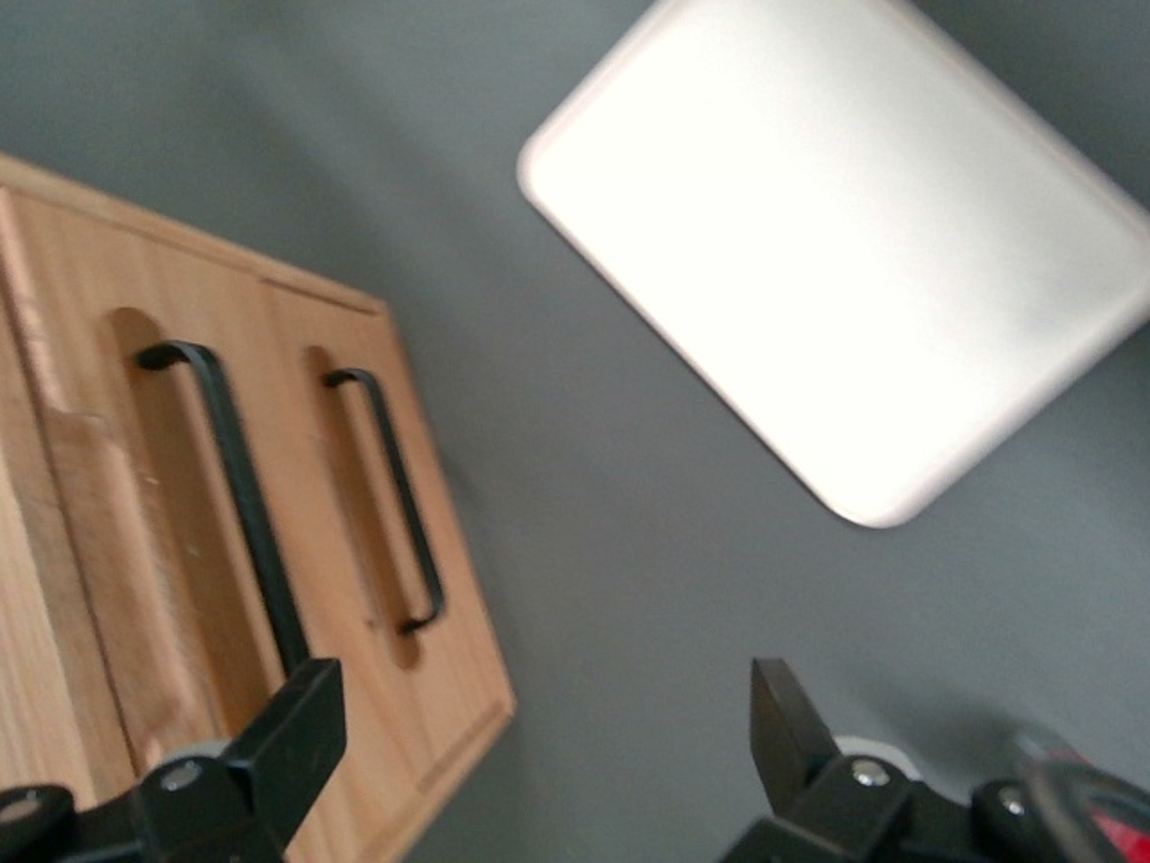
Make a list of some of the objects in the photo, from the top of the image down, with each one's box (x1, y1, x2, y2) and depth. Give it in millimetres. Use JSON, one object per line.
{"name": "silver laptop", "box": [519, 0, 1150, 527], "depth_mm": 486}
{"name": "wooden cabinet", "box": [0, 160, 512, 861], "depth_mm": 252}

